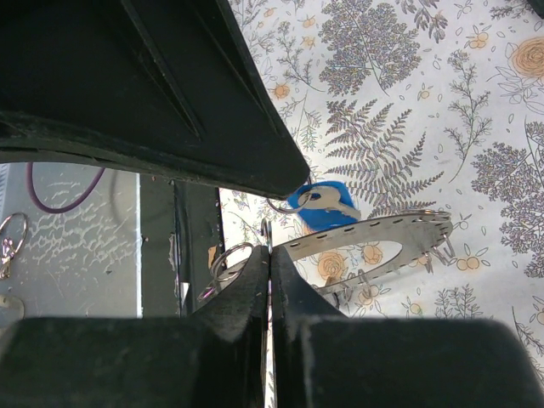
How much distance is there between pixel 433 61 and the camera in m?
0.36

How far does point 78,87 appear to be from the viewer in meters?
0.09

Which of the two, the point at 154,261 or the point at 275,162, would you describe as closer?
the point at 275,162

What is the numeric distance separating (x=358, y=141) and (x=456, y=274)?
154 mm

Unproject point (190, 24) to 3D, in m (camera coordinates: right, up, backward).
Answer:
(-0.022, 0.049, -0.100)

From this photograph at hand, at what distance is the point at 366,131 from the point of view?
368 mm

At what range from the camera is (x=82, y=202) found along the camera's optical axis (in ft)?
1.81

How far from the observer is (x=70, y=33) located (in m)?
0.09

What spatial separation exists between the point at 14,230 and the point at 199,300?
0.42m

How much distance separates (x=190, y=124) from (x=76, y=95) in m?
0.03

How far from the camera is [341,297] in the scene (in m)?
0.33

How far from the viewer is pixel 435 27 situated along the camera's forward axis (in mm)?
365

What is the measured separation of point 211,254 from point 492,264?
27.2cm

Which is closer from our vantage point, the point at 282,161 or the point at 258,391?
the point at 258,391

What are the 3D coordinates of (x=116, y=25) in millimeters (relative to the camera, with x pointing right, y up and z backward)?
(-39, 44, -91)

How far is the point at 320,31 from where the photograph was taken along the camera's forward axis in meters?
0.43

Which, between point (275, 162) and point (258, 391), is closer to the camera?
point (258, 391)
